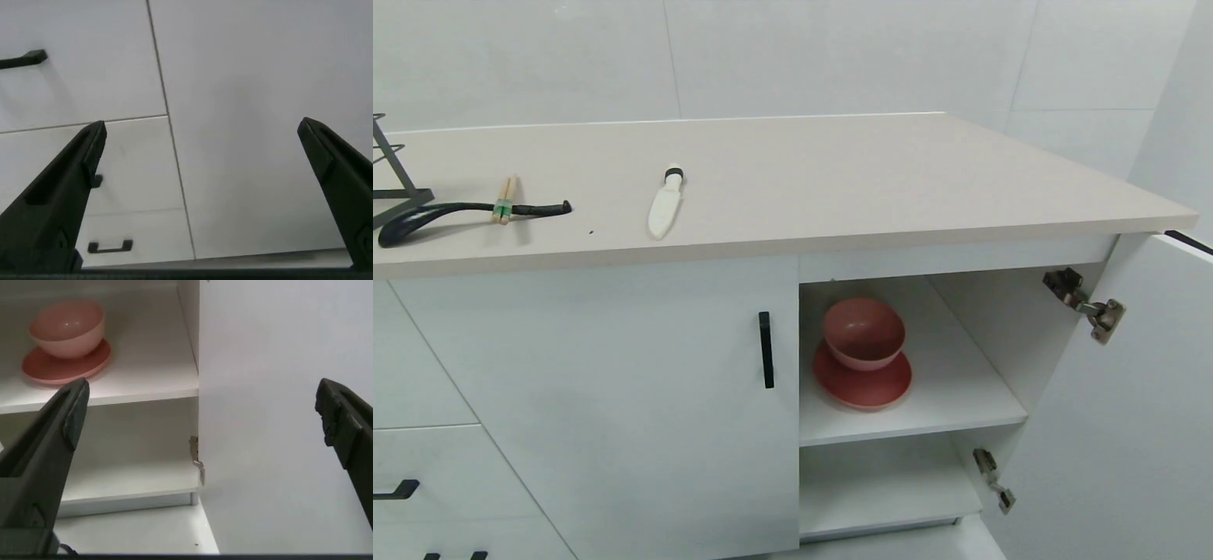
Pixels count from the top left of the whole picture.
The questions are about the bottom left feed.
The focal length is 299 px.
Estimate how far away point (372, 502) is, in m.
0.087
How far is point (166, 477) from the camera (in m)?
0.704
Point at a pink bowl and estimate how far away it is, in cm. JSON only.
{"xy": [68, 326], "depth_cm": 61.1}
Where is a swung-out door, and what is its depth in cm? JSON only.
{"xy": [332, 339], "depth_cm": 18.6}
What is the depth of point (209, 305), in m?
0.377
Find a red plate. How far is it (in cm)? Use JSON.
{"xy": [66, 367], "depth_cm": 54.7}
